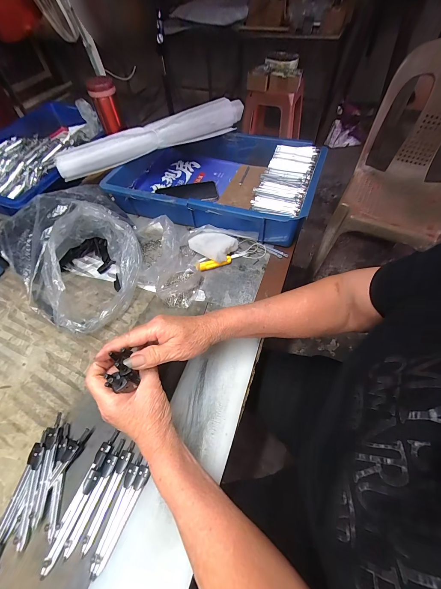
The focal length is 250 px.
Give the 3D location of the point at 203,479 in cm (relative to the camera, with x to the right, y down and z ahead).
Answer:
(-1.8, 18.7, 25.6)

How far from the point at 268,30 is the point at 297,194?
103.6 cm

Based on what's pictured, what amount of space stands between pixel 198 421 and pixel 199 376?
0.190ft

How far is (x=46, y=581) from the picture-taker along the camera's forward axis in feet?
0.848

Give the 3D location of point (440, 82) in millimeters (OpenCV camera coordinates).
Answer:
(602, -580, 693)

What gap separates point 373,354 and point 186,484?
0.226 meters

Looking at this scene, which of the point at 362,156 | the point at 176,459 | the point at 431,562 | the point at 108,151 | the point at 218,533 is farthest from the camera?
the point at 362,156

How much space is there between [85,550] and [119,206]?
1.808 ft

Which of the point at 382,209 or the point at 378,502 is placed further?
the point at 382,209

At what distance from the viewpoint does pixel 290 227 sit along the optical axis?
0.446 metres

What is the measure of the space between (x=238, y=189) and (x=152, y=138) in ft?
0.706

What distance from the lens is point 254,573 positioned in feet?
0.657

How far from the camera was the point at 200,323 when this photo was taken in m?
0.297

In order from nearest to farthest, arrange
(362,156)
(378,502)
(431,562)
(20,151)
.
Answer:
1. (431,562)
2. (378,502)
3. (20,151)
4. (362,156)

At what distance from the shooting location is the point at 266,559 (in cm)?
21.2

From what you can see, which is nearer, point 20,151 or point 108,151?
point 108,151

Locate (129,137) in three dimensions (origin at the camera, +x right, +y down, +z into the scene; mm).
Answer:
(-191, -330, 533)

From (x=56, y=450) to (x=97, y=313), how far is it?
0.204 metres

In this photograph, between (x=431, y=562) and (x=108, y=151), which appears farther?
(x=108, y=151)

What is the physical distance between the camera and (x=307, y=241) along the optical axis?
4.487ft

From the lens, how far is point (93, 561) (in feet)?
0.856

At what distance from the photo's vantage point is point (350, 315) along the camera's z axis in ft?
1.075

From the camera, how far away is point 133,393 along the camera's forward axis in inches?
10.65
